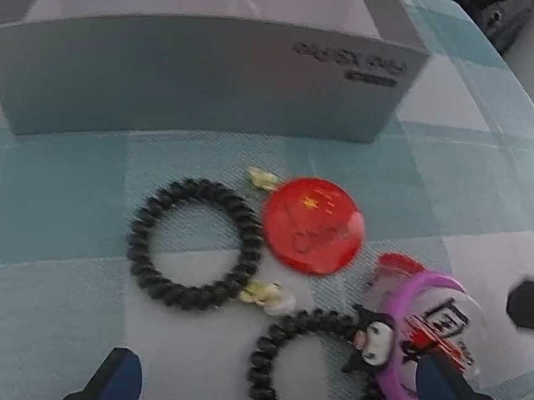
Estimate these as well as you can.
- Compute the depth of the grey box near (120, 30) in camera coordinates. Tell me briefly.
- Maybe 4.2in.
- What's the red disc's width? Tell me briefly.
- Somewhere near 1.6in.
